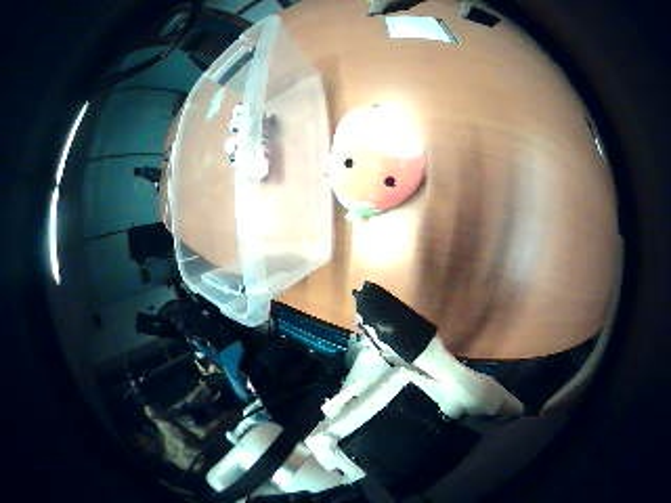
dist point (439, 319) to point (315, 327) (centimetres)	29.8
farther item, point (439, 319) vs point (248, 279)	point (439, 319)
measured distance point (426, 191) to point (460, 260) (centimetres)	11.3
